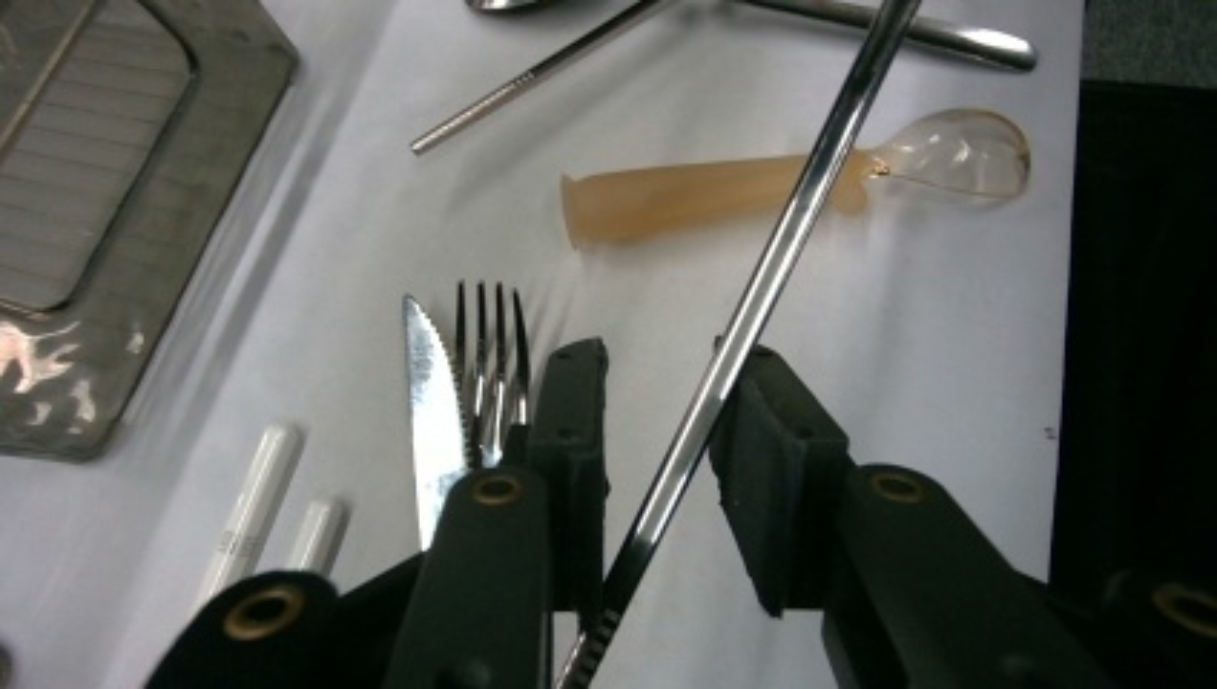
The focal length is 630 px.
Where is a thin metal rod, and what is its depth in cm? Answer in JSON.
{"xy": [429, 142], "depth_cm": 19.3}
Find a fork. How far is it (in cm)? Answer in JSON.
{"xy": [492, 383], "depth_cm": 16.9}
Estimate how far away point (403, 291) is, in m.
0.18
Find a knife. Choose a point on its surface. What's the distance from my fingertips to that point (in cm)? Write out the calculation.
Where the fingertips would meet: at (661, 386), depth: about 11.4 cm
Knife: at (431, 403), depth: about 16.3 cm
Ahead = object depth - fingertip depth = 16.3 - 11.4 = 4.9 cm
Right of the fingertips: about -5.6 cm
Down from the fingertips: about 0.8 cm
Straight-line distance = sqrt(ahead^2 + right^2 + down^2) = sqrt(4.9^2 + (-5.6)^2 + 0.8^2) = 7.5 cm
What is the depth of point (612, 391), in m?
0.17
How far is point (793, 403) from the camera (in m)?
0.08
